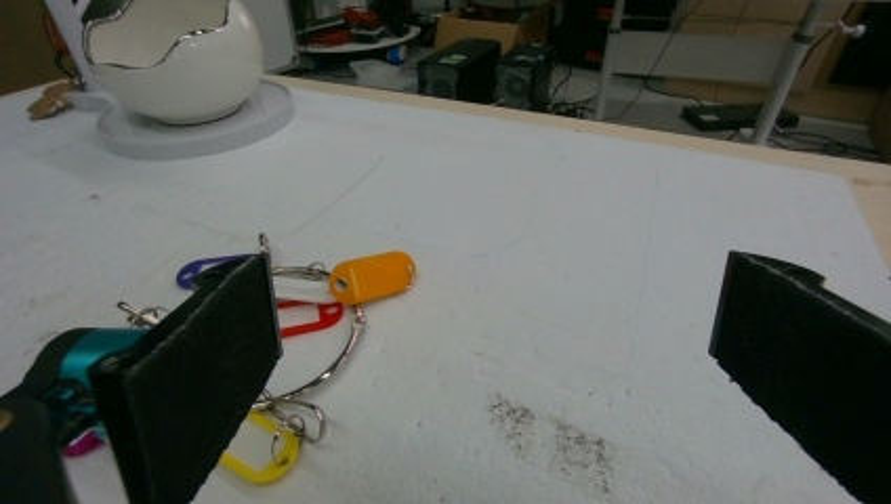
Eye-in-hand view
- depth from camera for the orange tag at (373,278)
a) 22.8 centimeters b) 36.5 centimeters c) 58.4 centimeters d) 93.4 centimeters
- a) 22.8 centimeters
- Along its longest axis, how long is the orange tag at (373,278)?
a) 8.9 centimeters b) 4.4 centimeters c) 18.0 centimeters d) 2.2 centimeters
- b) 4.4 centimeters
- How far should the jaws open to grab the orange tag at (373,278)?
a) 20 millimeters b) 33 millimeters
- a) 20 millimeters
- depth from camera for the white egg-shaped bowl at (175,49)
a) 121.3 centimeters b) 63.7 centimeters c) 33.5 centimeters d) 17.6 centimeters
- c) 33.5 centimeters
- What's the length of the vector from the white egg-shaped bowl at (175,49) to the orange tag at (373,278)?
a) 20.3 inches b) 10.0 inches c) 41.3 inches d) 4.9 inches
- b) 10.0 inches
